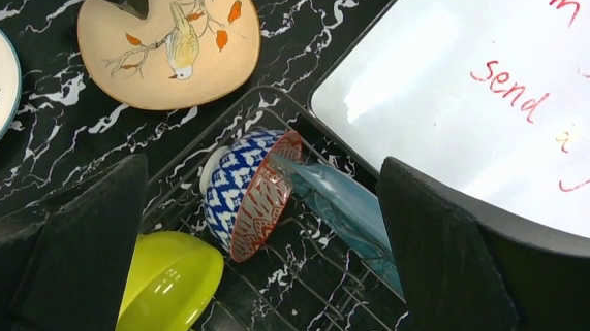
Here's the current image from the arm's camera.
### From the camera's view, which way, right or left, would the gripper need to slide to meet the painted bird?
left

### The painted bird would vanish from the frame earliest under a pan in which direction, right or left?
right

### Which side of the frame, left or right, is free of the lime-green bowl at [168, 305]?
right

